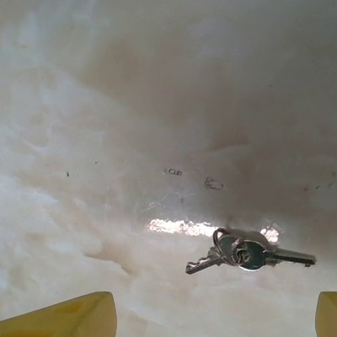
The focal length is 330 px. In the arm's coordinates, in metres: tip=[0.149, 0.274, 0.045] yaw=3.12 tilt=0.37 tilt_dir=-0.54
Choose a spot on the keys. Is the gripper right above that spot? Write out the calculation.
Keys: at (243, 253)
Spot straight below the gripper: (246, 249)
Gap right in the picture ≈ -0.001 m
Gap up in the picture ≈ -0.002 m
Picture right, in the arm's axes = (cos(yaw), sin(yaw)) = (cos(3.12), sin(3.12)) = (-1.000, 0.022)
Picture up, in the arm's axes = (-sin(yaw), cos(yaw)) = (-0.022, -1.000)
Move = gap right × picture right + gap up × picture up = -0.001 × (-1.000, 0.022) + (-0.002) × (-0.022, -1.000) = (0.001, 0.002) m
New position = tip + move = (0.149, 0.274) + (0.001, 0.002) = (0.150, 0.276) m
Distance to move = √(0.001² + 0.002²) = 0.002 m
Lined up (within 0.02 m)? 0.002 < 0.02, so yes
